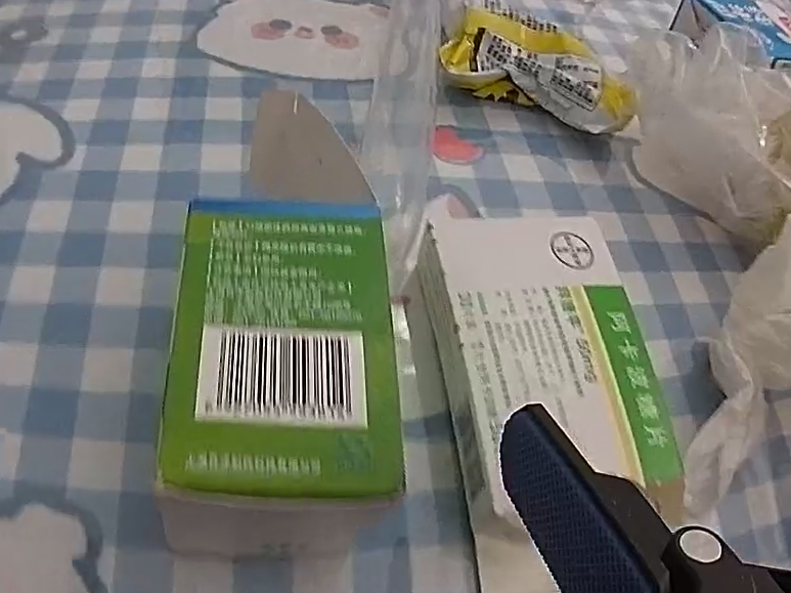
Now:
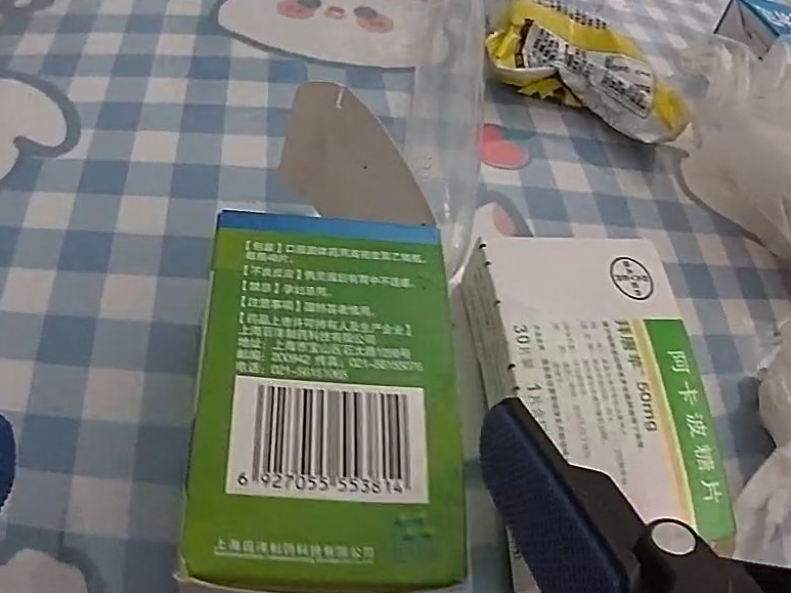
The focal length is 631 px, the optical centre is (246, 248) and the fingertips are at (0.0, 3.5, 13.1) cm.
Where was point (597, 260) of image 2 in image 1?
[538, 236]
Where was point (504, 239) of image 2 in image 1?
[452, 221]
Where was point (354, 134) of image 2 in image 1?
[309, 134]
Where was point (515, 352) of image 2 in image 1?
[459, 316]
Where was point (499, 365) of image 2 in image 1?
[448, 330]
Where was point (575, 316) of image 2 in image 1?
[517, 284]
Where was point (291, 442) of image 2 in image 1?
[249, 378]
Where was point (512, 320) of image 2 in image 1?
[456, 289]
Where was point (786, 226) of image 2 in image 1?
[732, 201]
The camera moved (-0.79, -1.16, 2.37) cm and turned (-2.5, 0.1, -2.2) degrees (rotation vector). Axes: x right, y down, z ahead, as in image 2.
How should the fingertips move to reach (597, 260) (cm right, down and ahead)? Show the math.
Same point in image 1: (538, 236)
Lens distortion: too large to triangulate
Estimated depth ≈ 15.7 cm
Right of the camera ≈ 9.8 cm
Down from the camera ≈ 0.3 cm
Offset = (right, down, depth) - fingertips = (9.8, 0.3, 15.7) - (0.0, 3.5, 13.1) = (9.8, -3.2, 2.6) cm
Between the fingers? no
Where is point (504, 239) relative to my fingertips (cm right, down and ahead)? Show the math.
Same point in image 1: (452, 221)
Lens distortion: too large to triangulate
Estimated depth ≈ 16.2 cm
Right of the camera ≈ 7.1 cm
Down from the camera ≈ -0.3 cm
Offset = (right, down, depth) - fingertips = (7.1, -0.3, 16.2) - (0.0, 3.5, 13.1) = (7.1, -3.8, 3.1) cm
Between the fingers? no
